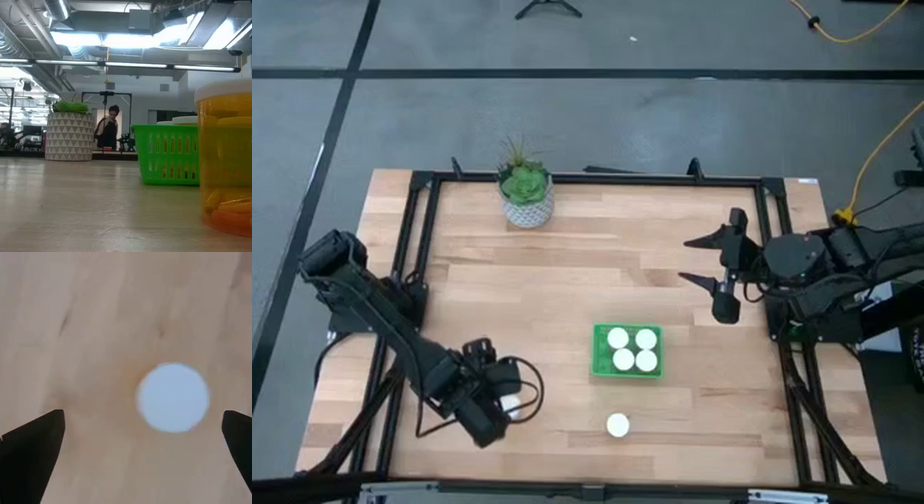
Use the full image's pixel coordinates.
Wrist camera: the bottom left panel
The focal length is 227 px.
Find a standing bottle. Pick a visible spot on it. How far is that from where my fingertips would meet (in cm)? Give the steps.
Where the fingertips would meet: at (135, 419), depth ≈ 11.0 cm
Standing bottle: at (174, 396), depth ≈ 14.8 cm
Forward = object depth - fingertip depth = 14.8 - 11.0 = 3.8 cm
Right of the fingertips ≈ 2.8 cm
Down from the fingertips ≈ -0.8 cm
Distance = sqrt(forward^2 + right^2 + down^2) = sqrt(3.8^2 + 2.8^2 + (-0.8)^2) = 4.8 cm
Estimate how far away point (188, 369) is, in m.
0.15
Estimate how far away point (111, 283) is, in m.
0.21
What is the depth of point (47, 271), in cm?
21.0
